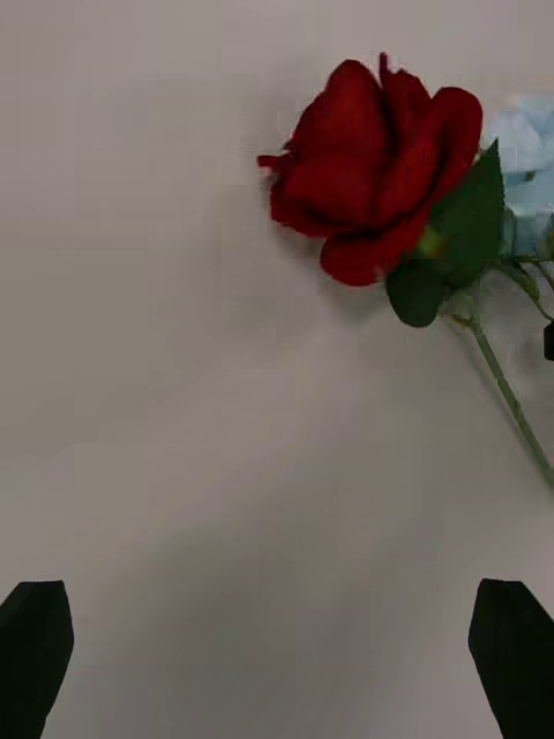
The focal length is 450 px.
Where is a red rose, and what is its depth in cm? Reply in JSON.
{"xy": [366, 168], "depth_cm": 20.3}
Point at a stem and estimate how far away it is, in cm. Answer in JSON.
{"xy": [518, 413], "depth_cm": 29.0}
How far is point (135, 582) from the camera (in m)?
0.18
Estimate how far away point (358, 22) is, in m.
0.27
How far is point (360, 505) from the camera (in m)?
0.24
